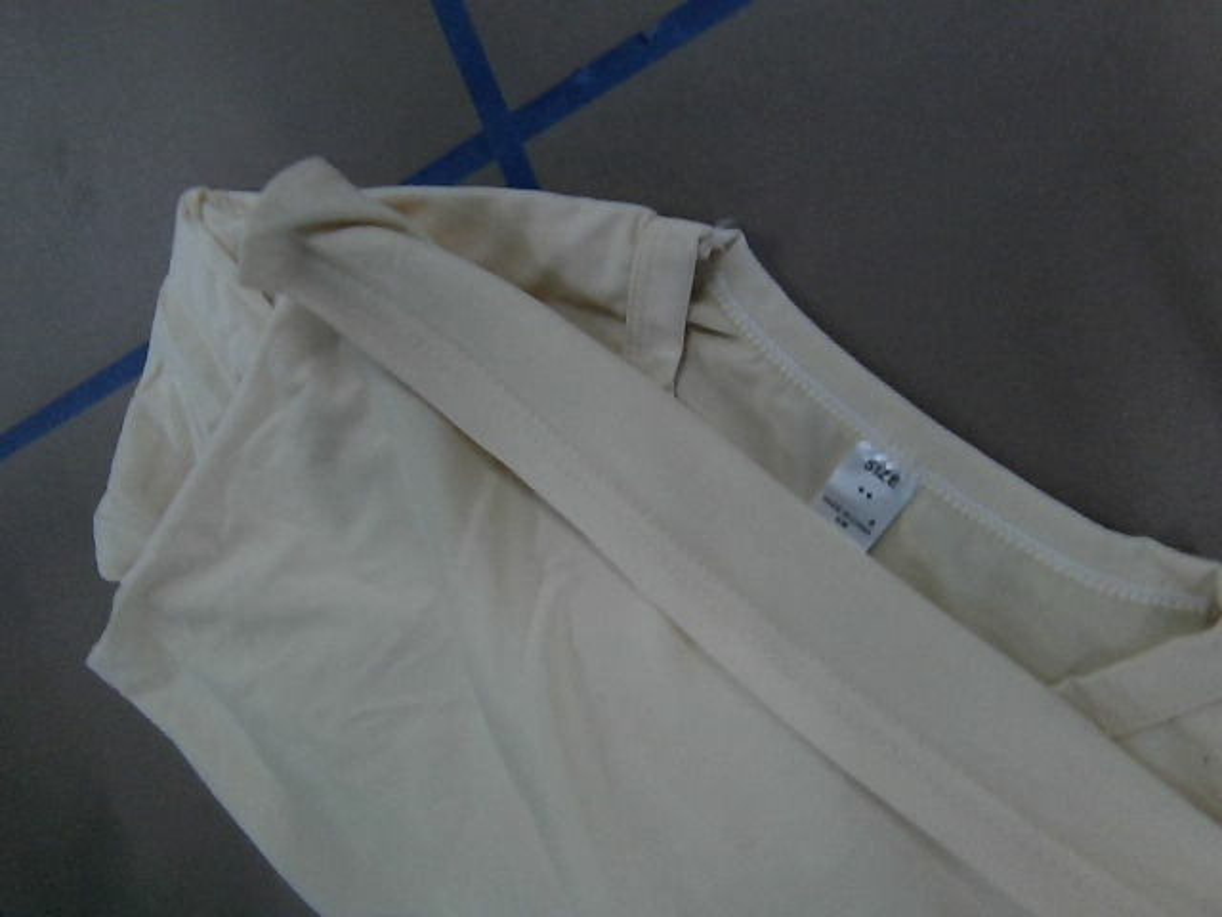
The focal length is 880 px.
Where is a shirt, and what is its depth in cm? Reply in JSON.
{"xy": [499, 610], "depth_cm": 28.5}
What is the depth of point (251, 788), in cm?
34.3
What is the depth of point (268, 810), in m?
0.343
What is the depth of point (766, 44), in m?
0.242
